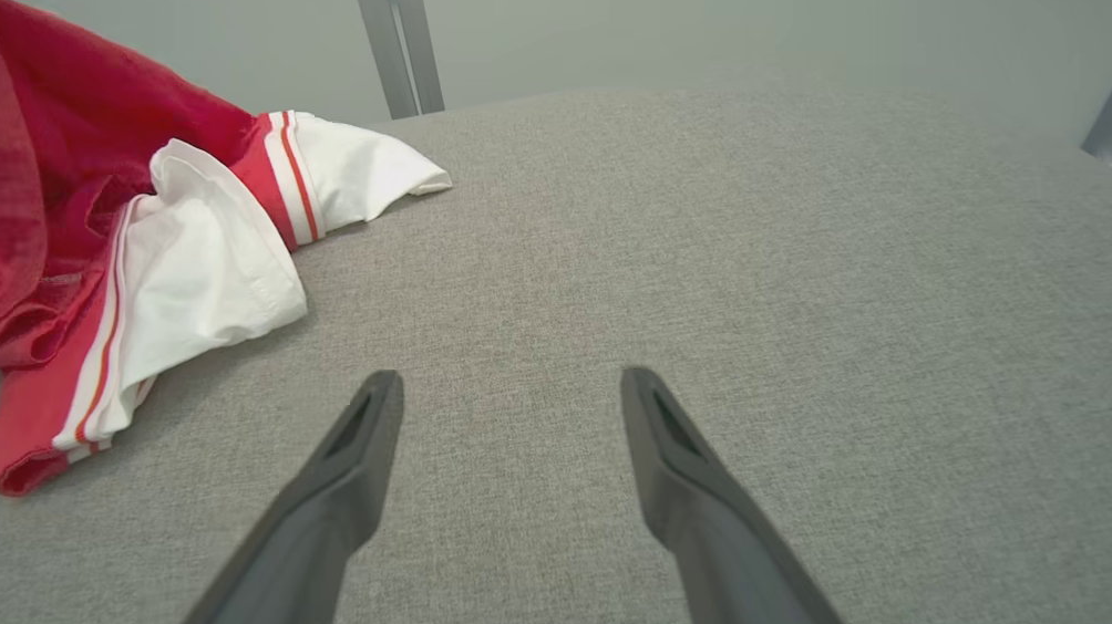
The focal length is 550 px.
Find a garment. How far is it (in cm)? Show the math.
Position in the image: (115, 200)
Endpoints: (28, 490), (180, 79)
Size in the image = √((180 - 28)² + (490 - 79)²) = 438 px
Real size ≈ 21.0 cm
Depth = focal length × real size / size in the image = 550 × 21.0 / 438 = 26.4 cm
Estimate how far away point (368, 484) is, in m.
0.084
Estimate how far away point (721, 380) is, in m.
0.215
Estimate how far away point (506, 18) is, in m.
0.683
